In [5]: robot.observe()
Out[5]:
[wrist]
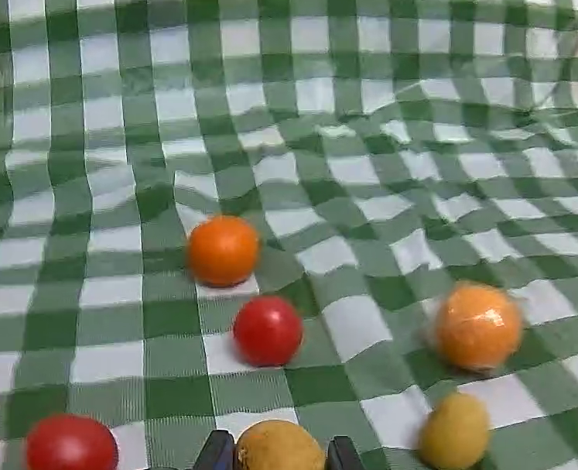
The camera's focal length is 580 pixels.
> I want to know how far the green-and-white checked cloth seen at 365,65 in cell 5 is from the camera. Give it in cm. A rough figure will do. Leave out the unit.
50
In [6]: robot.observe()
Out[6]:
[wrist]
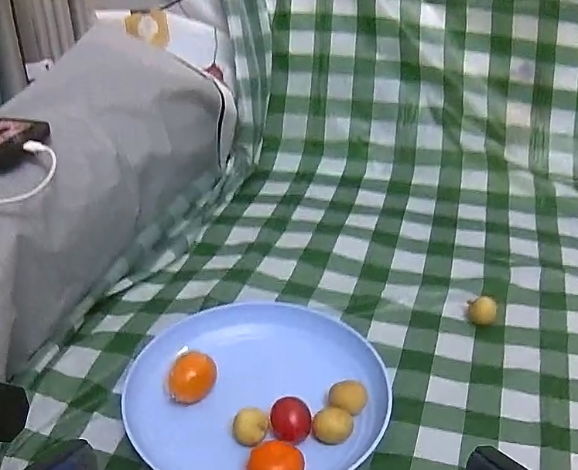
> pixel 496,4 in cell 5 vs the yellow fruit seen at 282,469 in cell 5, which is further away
pixel 496,4 in cell 5
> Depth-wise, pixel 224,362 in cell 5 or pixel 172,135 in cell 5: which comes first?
pixel 224,362 in cell 5
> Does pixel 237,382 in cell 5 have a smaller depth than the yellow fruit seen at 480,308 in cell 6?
yes
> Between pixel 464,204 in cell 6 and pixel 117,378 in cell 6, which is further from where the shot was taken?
pixel 464,204 in cell 6
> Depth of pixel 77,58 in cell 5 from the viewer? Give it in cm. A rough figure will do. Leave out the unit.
45
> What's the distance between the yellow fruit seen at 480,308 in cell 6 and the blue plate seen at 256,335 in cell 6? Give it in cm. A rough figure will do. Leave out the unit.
20
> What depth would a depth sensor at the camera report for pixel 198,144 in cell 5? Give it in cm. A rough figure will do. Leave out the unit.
44
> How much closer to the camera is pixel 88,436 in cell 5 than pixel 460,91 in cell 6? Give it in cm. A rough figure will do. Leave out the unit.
53
